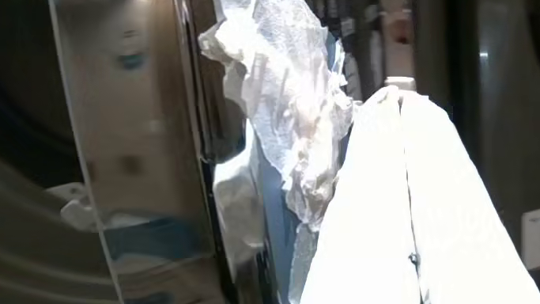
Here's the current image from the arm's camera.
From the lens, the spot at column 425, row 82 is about 0.610 m away.
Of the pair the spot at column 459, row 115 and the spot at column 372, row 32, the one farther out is the spot at column 459, row 115.
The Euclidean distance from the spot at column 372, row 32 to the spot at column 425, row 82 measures 0.109 m.
